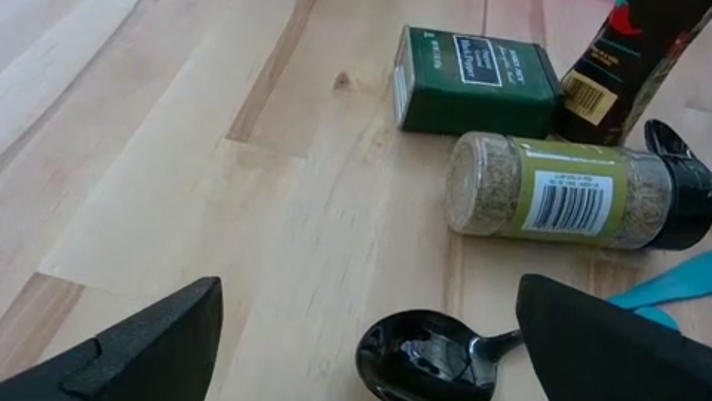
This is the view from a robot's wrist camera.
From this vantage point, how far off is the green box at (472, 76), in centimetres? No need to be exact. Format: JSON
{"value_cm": 25}
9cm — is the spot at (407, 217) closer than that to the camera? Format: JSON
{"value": false}
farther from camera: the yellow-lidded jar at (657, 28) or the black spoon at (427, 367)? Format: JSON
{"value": "yellow-lidded jar"}
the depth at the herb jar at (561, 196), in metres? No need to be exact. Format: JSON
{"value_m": 0.20}
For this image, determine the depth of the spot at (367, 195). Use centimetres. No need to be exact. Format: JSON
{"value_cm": 23}
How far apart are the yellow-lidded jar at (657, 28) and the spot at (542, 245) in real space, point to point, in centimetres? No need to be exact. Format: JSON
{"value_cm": 11}
